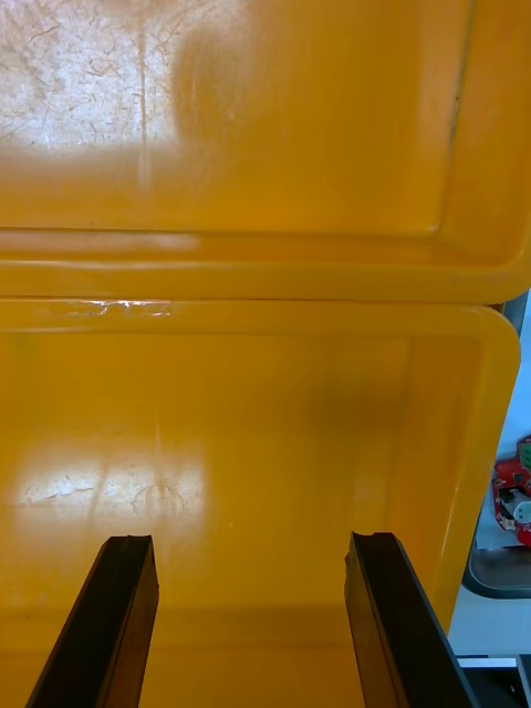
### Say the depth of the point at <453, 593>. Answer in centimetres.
22.9

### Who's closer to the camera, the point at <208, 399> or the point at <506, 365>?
point at <506, 365>

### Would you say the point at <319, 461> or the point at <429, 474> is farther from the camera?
point at <319, 461>

